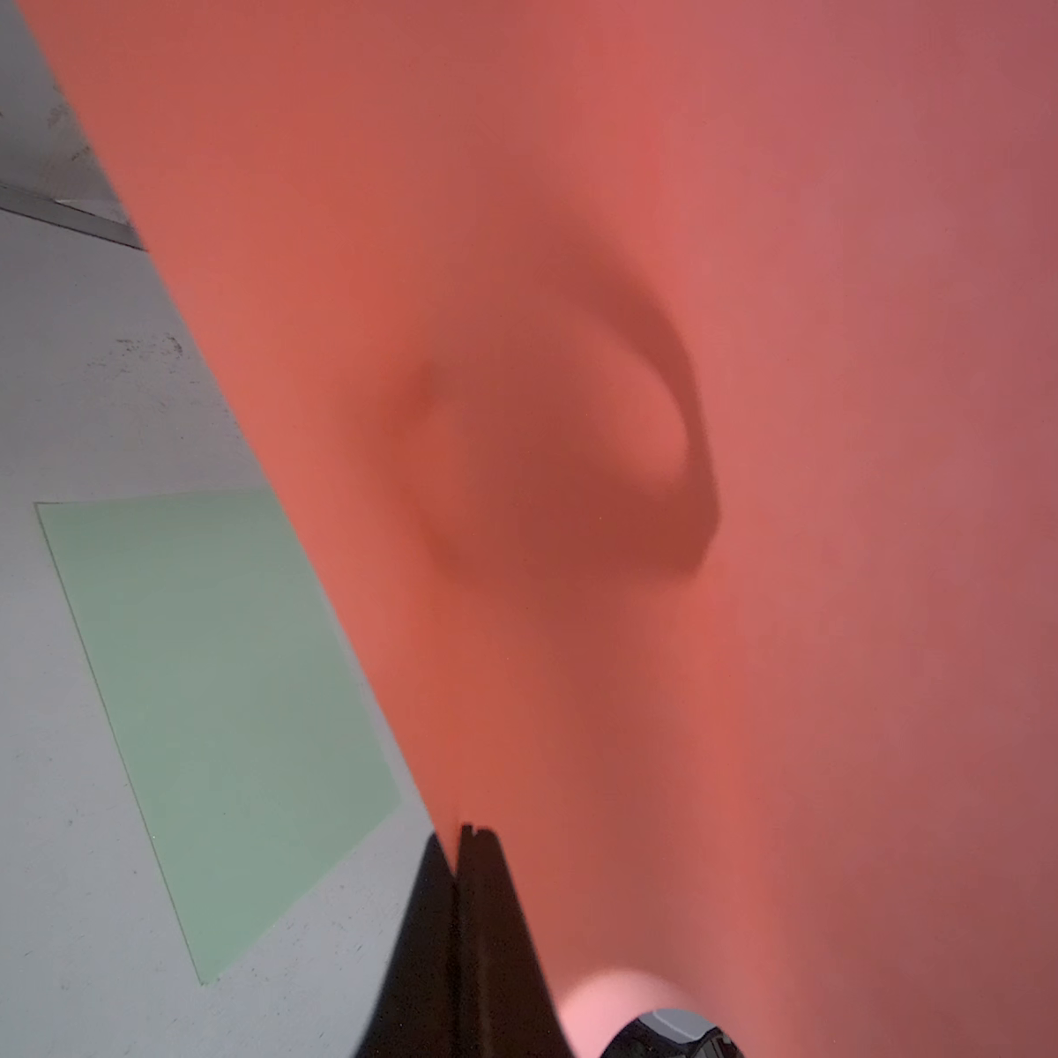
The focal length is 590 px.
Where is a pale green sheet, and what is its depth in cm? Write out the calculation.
Location: (261, 780)
Endpoints: (163, 496), (301, 894)
Apparent span = √((301 - 163)² + (894 - 496)²) = 421 px
Physical span ≈ 29.6 cm
Depth = focal length · physical span / apparent span = 590 · 29.6 / 421 = 41.5 cm
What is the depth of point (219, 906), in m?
0.375
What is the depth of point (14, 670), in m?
0.340
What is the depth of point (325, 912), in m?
0.432
